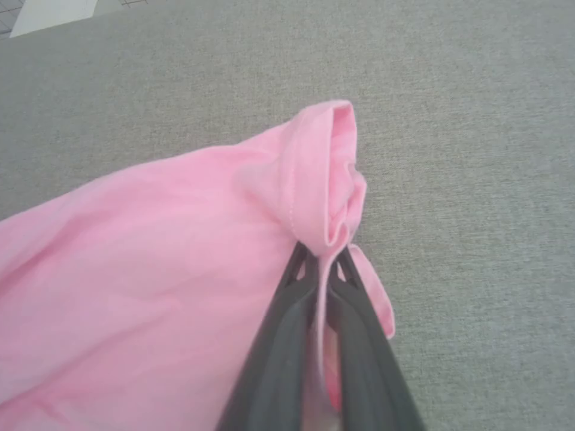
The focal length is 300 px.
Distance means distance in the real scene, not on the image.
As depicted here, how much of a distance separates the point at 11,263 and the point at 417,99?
24.9cm

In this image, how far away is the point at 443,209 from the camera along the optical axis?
15.1 cm

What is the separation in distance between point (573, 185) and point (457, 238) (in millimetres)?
74

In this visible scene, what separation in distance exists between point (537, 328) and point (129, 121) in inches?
10.48

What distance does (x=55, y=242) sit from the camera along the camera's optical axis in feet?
0.540

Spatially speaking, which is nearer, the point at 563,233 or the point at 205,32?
the point at 563,233

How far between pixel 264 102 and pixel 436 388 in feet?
0.608

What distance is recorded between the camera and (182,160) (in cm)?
16.8

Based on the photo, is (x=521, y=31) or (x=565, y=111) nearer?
(x=565, y=111)

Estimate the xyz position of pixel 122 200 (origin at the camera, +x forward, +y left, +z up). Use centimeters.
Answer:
(16.6, 8.9, 0.8)

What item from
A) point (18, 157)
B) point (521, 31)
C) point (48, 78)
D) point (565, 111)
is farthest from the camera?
point (48, 78)

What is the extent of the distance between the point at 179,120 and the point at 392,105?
13.7 centimetres

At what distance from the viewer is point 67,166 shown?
0.673 ft

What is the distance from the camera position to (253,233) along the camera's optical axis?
14.4 centimetres

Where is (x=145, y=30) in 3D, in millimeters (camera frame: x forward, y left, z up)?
(248, 116, 152)

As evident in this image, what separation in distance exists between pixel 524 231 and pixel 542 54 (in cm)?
12.7

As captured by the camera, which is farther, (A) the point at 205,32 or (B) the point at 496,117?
(A) the point at 205,32

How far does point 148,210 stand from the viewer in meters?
0.164

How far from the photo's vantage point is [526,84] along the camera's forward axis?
17.0cm

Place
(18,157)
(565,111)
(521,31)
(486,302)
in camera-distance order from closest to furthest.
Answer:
(486,302), (565,111), (521,31), (18,157)

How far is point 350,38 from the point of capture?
0.668 ft

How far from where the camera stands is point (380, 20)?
0.680 feet

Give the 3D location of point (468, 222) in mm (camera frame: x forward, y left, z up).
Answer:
(147, -94, -4)
